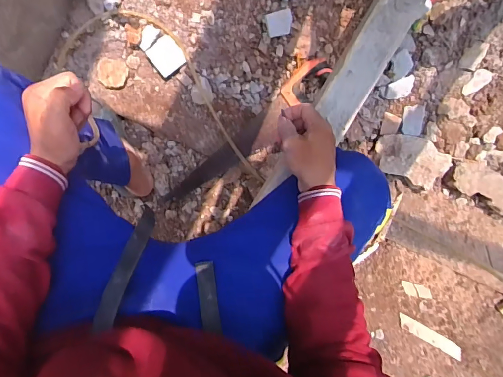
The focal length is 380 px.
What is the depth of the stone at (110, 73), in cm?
87.9
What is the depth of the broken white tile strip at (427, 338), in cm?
98.1
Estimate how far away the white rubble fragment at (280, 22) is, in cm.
83.8
